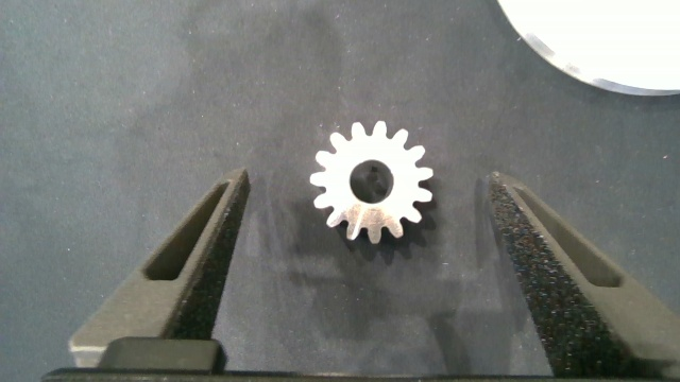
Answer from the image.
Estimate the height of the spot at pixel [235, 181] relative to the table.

It's 2.9 cm up.

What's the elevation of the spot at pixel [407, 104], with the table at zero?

It's 0.0 cm up.

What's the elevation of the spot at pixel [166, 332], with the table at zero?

Its height is 7.7 cm.

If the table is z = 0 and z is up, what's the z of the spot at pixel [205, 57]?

It's 0.0 cm up.

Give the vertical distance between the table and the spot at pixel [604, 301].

Its height is 6.8 cm.

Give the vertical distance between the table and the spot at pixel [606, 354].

Its height is 7.2 cm.

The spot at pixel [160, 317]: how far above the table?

It's 7.5 cm up.

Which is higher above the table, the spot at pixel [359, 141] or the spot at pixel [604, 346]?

The spot at pixel [604, 346] is higher.

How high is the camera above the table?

The camera is at 14.3 cm.

